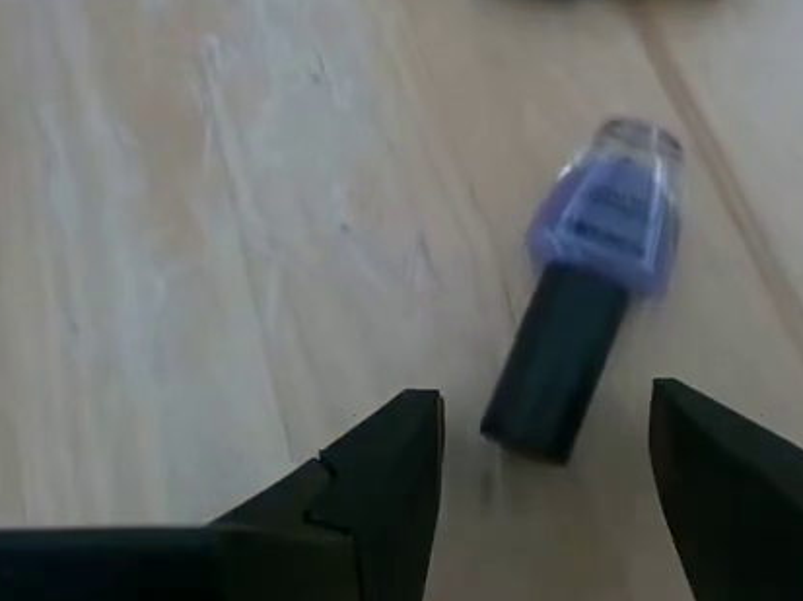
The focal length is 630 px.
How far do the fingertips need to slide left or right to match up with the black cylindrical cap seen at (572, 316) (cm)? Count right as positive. +0.5
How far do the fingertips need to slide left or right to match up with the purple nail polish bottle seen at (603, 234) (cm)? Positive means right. +1.0
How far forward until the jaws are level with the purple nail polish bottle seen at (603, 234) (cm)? 0.9
